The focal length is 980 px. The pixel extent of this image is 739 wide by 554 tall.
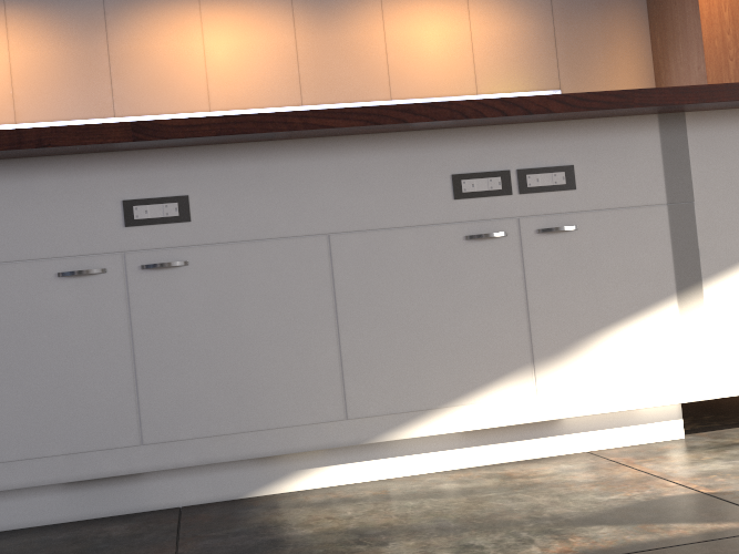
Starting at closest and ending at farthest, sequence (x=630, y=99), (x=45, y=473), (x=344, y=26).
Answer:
(x=45, y=473), (x=630, y=99), (x=344, y=26)

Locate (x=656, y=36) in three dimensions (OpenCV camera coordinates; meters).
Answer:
(1.62, -1.36, 5.52)

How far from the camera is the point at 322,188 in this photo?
2548 mm

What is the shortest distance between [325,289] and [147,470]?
63 cm

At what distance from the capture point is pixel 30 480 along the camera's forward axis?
94.5 inches

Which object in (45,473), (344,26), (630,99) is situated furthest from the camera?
(344,26)

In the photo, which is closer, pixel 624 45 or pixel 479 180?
pixel 479 180

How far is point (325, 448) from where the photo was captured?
252 centimetres

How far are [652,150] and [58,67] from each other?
3394 millimetres

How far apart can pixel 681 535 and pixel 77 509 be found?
1483mm

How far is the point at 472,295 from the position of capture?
260 cm

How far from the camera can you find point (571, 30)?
5509 millimetres

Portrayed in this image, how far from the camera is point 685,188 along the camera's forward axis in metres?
2.72

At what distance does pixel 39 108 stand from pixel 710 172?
352 centimetres

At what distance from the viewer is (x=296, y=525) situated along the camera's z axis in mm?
2158

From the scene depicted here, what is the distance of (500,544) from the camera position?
1825mm

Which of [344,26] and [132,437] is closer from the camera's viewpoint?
[132,437]

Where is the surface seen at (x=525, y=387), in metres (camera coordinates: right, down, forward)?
(0.42, 0.29, 2.62)

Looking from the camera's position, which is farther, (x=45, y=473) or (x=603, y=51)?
(x=603, y=51)

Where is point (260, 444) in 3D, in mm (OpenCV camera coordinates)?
(-275, 427, 2498)

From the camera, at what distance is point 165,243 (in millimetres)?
2473

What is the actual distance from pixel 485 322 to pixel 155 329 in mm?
857

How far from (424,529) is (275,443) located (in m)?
0.62
